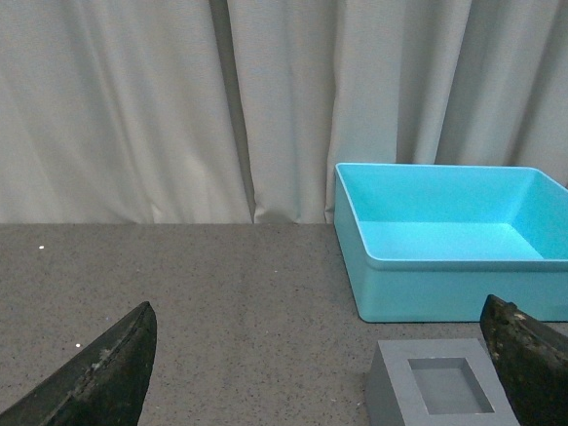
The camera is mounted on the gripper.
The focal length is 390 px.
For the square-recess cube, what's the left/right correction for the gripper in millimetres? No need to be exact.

right by 121

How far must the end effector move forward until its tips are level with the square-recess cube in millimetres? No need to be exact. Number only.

115

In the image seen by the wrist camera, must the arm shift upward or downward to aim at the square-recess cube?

down

